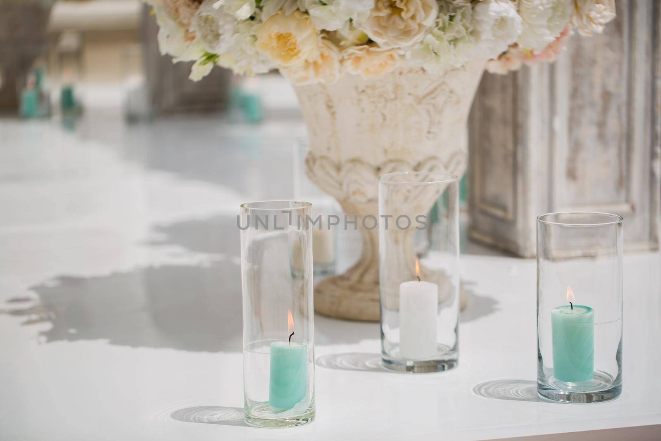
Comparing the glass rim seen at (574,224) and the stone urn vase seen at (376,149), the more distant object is the stone urn vase.
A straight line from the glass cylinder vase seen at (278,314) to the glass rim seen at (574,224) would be 0.35 meters long.
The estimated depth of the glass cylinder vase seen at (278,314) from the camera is 1.42 meters.
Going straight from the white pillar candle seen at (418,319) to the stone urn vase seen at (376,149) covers 0.30 meters.
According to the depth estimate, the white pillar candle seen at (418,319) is 1.57 meters from the camera.
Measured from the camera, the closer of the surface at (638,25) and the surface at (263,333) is the surface at (263,333).
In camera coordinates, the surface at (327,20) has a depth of 1.55 meters.
